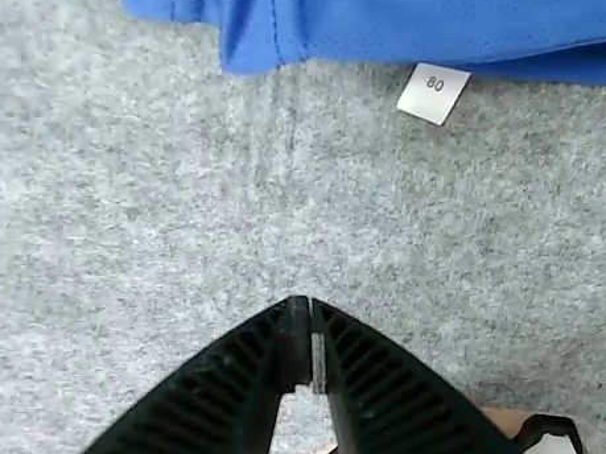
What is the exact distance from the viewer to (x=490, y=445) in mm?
86

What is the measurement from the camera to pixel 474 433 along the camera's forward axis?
8.8 centimetres

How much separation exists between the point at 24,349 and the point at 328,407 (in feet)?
0.338

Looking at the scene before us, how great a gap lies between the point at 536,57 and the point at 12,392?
19.6 centimetres

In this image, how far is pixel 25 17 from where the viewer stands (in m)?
0.148

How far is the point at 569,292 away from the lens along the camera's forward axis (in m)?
0.190

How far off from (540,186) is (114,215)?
123 mm

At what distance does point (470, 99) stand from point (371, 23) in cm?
4.3

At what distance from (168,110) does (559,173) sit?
4.34 inches

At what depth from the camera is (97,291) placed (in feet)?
0.621

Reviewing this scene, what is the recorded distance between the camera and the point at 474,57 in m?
0.129

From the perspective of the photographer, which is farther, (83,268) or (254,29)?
(83,268)

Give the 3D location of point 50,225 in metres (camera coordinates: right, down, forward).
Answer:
(-0.072, -0.001, 0.177)

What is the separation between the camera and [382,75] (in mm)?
155

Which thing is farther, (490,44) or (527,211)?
(527,211)

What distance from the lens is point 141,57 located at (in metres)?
0.152

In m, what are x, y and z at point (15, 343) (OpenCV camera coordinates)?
(-0.093, 0.038, 0.200)

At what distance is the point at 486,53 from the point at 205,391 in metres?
0.090

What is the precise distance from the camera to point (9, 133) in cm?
16.3

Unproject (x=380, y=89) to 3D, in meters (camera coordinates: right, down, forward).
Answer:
(0.020, -0.036, 0.156)
